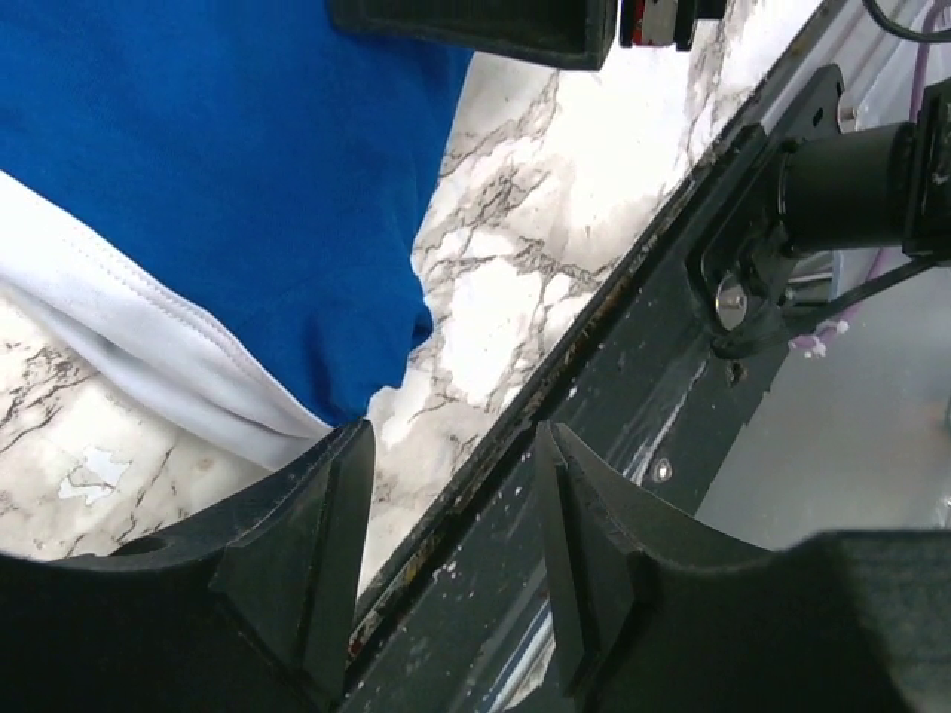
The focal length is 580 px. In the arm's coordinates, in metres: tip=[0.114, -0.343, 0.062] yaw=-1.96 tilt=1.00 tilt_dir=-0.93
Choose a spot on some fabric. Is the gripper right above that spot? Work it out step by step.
Fabric: pixel (219, 167)
Where the gripper would land: (360, 414)
Gap right in the image ≈ -0.047 m
Gap up in the image ≈ 0.067 m
Image right, in the arm's axes = (cos(yaw), sin(yaw)) = (cos(-1.96), sin(-1.96)) = (-0.379, -0.925)
Image up, in the arm's axes = (-sin(yaw), cos(yaw)) = (0.925, -0.379)
Move = gap right * image right + gap up * image up = -0.047 * (-0.379, -0.925) + 0.067 * (0.925, -0.379) = (0.080, 0.018) m
New position = tip + move = (0.114, -0.343) + (0.080, 0.018) = (0.194, -0.325) m
Distance to move = sqrt(0.080^2 + 0.018^2) = 0.082 m
Lined up (within 0.02 m)? 0.082 >= 0.02, so no
